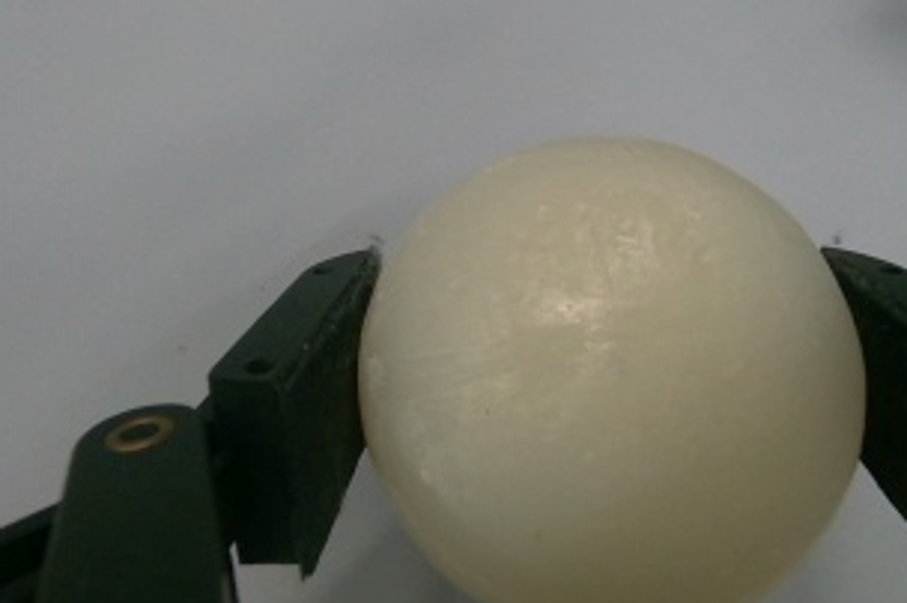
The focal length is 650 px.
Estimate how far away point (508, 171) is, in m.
0.086
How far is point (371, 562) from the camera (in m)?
0.112
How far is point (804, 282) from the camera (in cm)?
7.8
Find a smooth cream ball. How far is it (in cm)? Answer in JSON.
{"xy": [613, 386], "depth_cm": 7.0}
